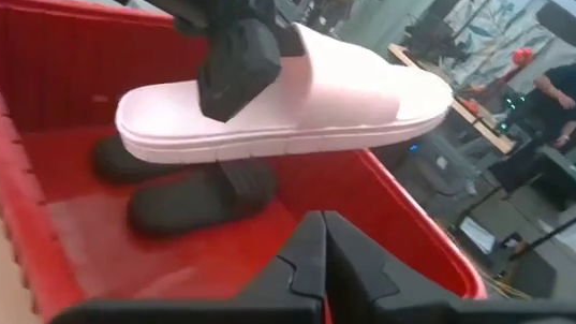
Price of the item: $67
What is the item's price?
It is $67.

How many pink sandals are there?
There is one pink sandal.

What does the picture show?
A gripper is holding a light pink slide sandal over a red bin with dark sandals in it.

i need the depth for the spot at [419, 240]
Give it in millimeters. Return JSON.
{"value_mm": 488}

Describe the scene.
A dark robotic gripper holds a pale pink slide sandal above a red bin. Dark sandals lie inside the bin. In the blurry background there are people near a table and assorted equipment on the floor.

